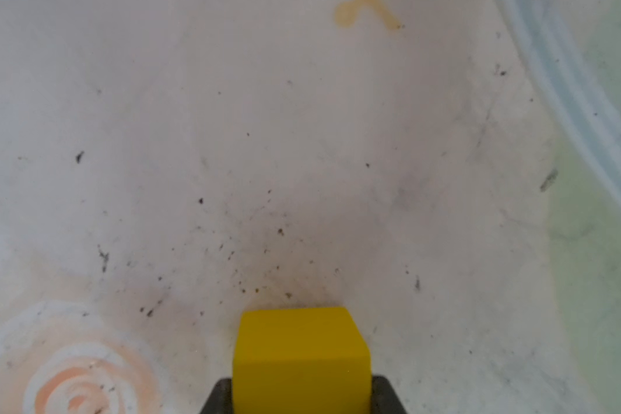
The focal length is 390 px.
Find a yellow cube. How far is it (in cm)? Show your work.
Position in the image: (303, 358)
Edges: (233, 403), (370, 401)
Apparent span = sqrt((370 - 233)^2 + (403 - 401)^2) = 137 px
Real span: about 2.9 cm
Distance from the camera = focal length * real span / apparent span = 390 * 2.9 / 137 = 8.3 cm
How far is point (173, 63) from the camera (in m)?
0.11
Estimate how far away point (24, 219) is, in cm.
10.3
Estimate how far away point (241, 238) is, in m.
0.11
